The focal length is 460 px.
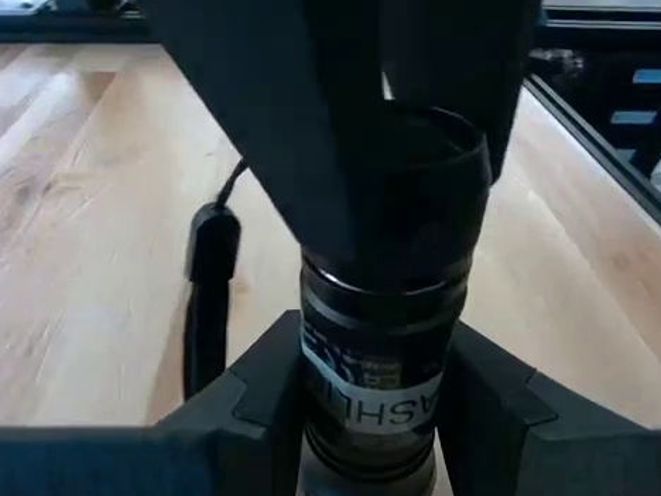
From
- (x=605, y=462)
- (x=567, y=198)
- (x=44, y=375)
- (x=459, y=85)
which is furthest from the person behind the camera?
(x=567, y=198)

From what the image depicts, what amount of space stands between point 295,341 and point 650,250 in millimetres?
243

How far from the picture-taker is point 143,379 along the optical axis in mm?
177

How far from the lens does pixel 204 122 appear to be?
334 millimetres

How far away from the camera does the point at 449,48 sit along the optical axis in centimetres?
6.9

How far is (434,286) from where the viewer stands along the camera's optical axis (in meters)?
0.068

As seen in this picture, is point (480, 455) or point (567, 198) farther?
point (567, 198)

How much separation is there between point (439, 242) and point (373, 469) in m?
0.047

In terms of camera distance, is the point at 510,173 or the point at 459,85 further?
the point at 510,173

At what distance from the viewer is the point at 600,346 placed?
20.0 centimetres

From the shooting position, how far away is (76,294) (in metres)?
0.207

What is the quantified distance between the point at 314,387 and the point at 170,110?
31.7 cm

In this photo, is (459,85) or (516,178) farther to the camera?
(516,178)

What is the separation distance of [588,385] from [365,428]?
0.481 feet

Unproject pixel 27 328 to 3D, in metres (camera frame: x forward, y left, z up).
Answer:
(0.191, 0.130, -0.035)

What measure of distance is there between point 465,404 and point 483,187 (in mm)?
39

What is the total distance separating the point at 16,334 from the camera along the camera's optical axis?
189 mm

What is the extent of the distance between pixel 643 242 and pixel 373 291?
250 mm

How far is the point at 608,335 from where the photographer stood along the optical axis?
0.205 metres

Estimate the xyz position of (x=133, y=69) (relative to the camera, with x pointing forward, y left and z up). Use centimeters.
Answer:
(39.6, 17.3, 15.6)

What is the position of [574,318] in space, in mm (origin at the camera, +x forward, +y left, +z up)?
(212, -112, -33)

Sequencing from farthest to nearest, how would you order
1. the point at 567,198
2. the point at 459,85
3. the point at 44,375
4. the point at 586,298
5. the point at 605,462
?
the point at 567,198 → the point at 586,298 → the point at 44,375 → the point at 459,85 → the point at 605,462

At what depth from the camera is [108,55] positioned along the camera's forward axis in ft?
1.373
